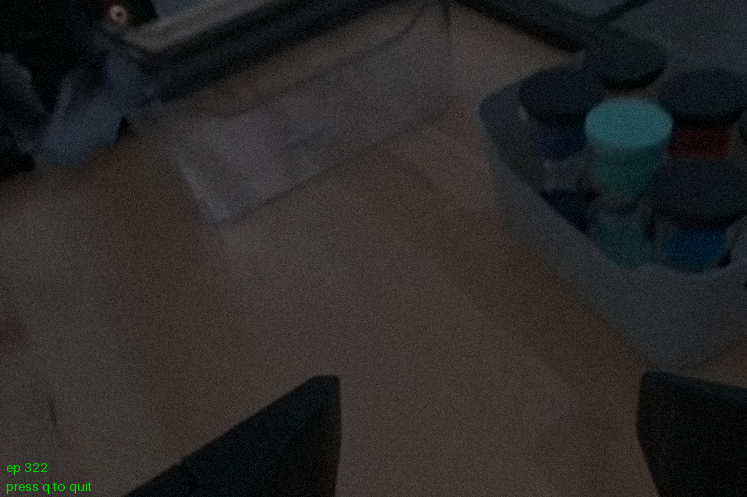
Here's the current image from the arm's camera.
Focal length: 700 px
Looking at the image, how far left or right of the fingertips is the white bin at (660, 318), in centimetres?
10 right

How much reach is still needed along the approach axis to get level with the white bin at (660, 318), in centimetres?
22

